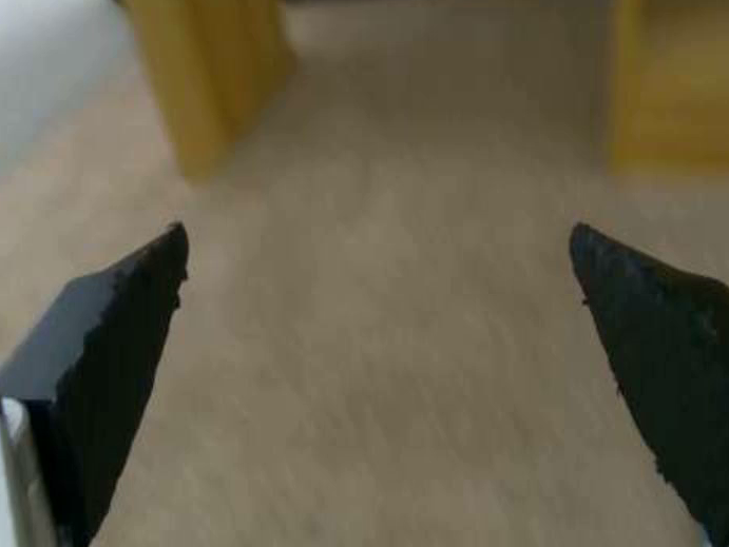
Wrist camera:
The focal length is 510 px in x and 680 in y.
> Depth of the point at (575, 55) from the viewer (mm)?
Roughly 863 mm.
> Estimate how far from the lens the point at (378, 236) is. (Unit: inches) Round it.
Roughly 27 in.
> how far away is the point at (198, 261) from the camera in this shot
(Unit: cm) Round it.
Roughly 75 cm.
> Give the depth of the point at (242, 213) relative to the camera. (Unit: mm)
Roughly 802 mm.
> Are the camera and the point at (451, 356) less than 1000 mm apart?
Yep.
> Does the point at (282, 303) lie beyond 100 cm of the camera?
Nope.
